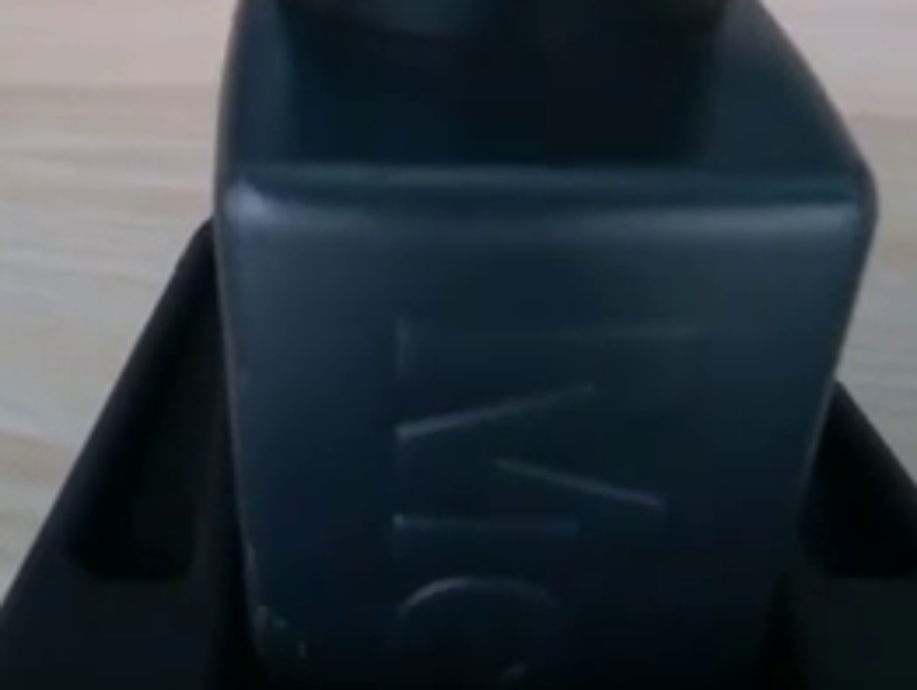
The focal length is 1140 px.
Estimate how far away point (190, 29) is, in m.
0.363
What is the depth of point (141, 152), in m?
0.296
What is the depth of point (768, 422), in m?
0.066
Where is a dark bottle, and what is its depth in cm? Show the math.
Location: (544, 190)
Opposite edges: (218, 173), (869, 173)
Apparent size = 869 - 218 = 651 px
Physical size: about 3.5 cm
Distance = focal length * physical size / apparent size = 1140 * 3.5 / 651 = 6.1 cm
